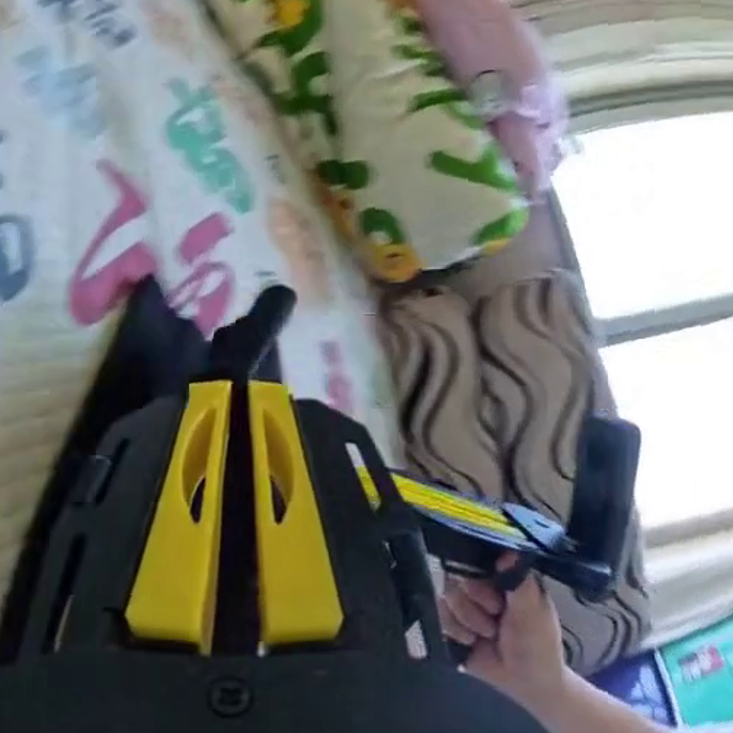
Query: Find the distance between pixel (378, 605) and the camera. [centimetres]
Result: 6.6 centimetres
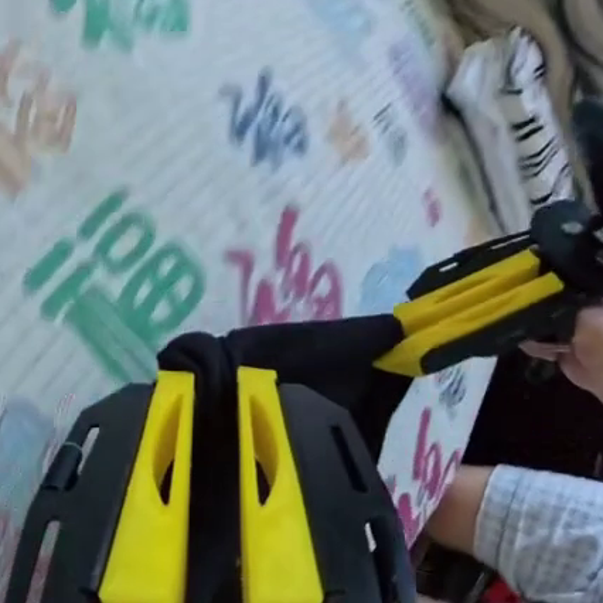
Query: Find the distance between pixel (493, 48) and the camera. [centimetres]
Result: 54.9 centimetres
